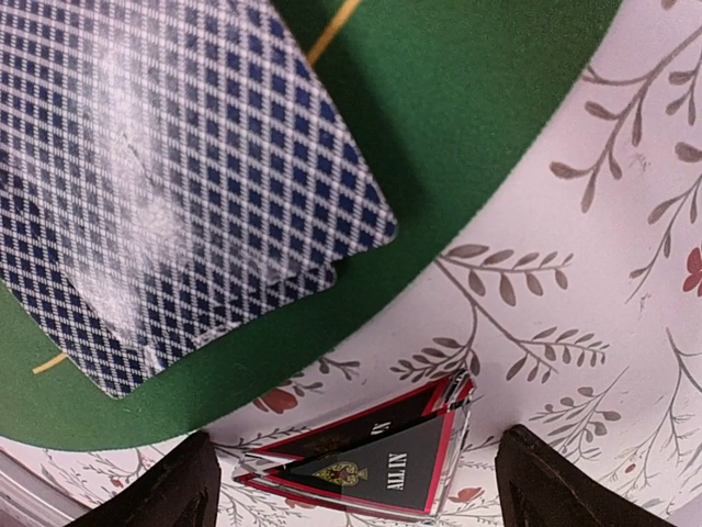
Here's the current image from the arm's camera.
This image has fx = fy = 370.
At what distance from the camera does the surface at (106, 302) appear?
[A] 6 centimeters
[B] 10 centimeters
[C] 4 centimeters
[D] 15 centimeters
A
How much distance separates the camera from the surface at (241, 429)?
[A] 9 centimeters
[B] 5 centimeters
A
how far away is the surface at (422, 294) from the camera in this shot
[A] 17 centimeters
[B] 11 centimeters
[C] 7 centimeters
C
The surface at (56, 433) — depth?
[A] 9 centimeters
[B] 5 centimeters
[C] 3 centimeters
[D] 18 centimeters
A
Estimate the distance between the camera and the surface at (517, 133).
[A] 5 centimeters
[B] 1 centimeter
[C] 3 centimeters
A
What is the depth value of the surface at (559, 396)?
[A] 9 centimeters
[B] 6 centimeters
A
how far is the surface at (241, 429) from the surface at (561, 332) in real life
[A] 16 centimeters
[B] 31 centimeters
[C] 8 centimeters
C
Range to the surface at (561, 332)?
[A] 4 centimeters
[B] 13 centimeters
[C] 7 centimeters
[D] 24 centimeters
C
